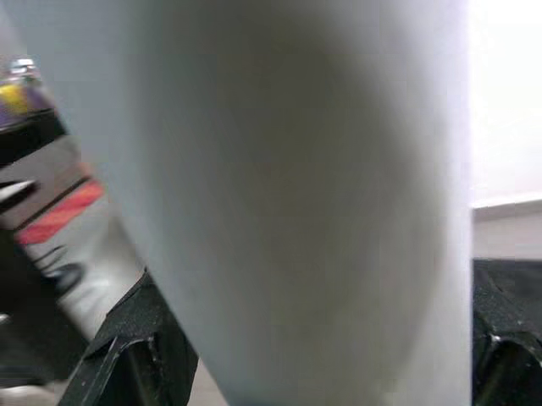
Along the viewing direction, how far away is the spot at 511,386? Use centimetres. That's 6.1cm.
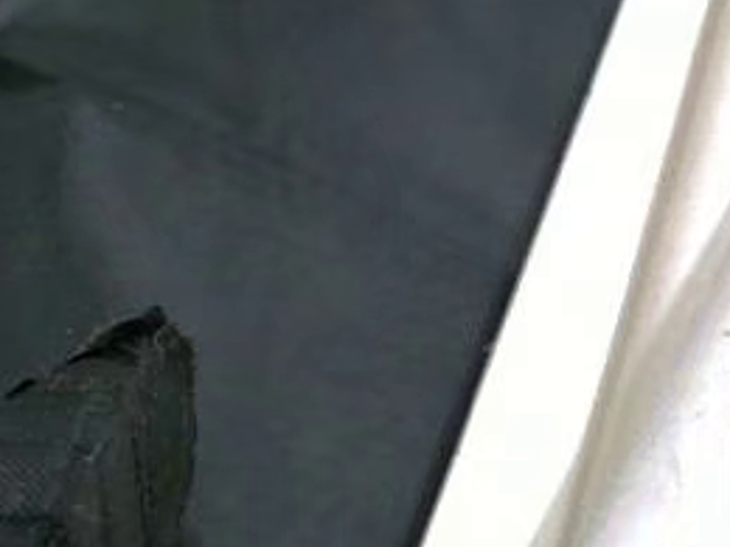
Along the viewing direction, how far away is the spot at 357,124? Use centimetres. That's 21.1cm.
